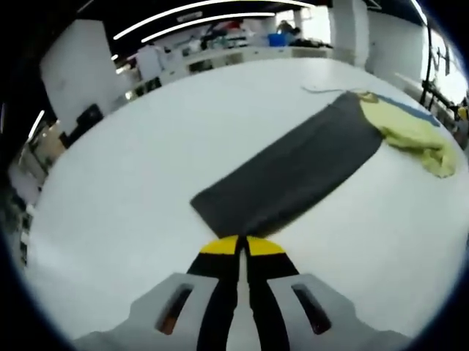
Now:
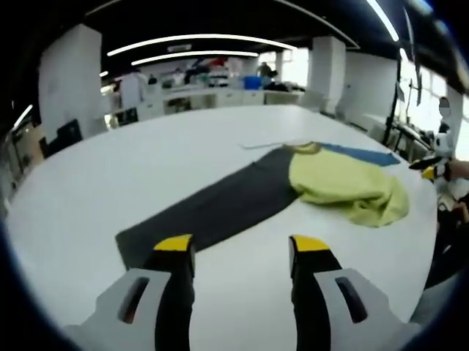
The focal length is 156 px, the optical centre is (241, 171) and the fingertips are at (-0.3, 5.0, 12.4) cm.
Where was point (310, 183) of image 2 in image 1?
[391, 127]
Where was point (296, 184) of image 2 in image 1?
[380, 126]
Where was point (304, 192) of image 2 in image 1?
[387, 135]
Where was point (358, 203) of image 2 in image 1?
[429, 151]
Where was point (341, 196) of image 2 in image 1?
[419, 142]
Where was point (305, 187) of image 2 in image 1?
[389, 130]
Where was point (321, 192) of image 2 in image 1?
[403, 136]
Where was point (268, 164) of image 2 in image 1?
[343, 107]
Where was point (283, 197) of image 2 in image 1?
[374, 138]
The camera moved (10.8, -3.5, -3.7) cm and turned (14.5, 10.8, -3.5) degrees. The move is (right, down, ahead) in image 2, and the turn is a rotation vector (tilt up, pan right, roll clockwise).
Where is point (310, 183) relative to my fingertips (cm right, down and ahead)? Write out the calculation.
In image 1: (391, 127)
Lens distortion: too large to triangulate
Depth by eye: about 27.7 cm
Right of the camera: about 13.2 cm
Down from the camera: about 2.4 cm
From the fingertips = (right, down, depth) - fingertips = (13.2, 2.4, 27.7) - (-0.3, 5.0, 12.4) = (13.5, -2.6, 15.3) cm
Between the fingers? no
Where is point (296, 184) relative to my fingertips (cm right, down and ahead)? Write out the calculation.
In image 1: (380, 126)
Lens distortion: too large to triangulate
Depth by eye: about 27.7 cm
Right of the camera: about 10.3 cm
Down from the camera: about 2.4 cm
From the fingertips = (right, down, depth) - fingertips = (10.3, 2.4, 27.7) - (-0.3, 5.0, 12.4) = (10.6, -2.6, 15.3) cm
Between the fingers? no
